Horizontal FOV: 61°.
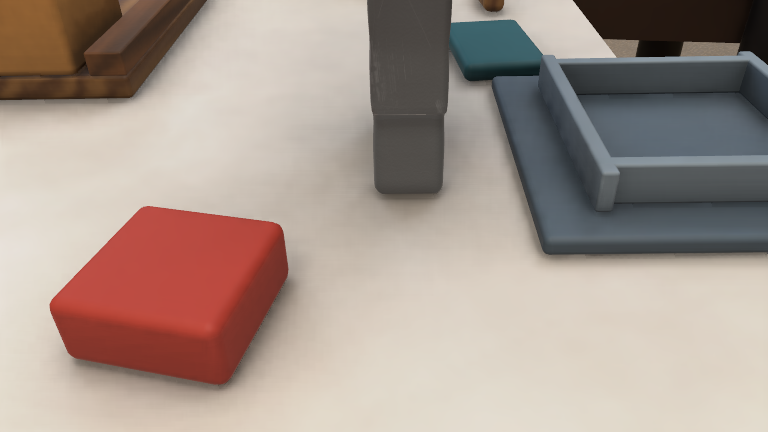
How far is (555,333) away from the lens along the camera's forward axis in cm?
15.1

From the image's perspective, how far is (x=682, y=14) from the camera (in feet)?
3.588

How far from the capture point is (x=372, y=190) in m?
0.203

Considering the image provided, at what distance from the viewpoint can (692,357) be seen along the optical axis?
5.66 inches

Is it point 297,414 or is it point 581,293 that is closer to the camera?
point 297,414

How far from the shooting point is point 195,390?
0.456 ft

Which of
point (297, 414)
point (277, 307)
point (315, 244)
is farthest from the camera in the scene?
point (315, 244)

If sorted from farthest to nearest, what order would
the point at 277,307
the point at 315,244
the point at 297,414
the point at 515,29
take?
the point at 515,29, the point at 315,244, the point at 277,307, the point at 297,414

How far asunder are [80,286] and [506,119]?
14.9 cm

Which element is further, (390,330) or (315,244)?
(315,244)

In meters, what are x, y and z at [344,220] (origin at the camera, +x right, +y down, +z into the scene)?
(-0.012, 0.001, 0.190)

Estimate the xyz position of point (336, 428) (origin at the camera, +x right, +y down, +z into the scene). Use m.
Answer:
(-0.010, 0.043, 0.130)

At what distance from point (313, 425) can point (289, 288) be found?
0.141ft

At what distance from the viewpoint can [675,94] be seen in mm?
242

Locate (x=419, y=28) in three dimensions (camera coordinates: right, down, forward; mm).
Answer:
(9, -48, 165)

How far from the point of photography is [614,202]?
182 mm

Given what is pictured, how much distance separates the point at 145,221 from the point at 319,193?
0.058m

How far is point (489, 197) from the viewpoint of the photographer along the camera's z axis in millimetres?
198

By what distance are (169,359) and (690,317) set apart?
0.120 metres

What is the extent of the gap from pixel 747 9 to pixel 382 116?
1122mm

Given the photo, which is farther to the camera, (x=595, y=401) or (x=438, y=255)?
(x=438, y=255)

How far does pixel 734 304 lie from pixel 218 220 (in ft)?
0.419

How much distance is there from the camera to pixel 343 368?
0.470ft
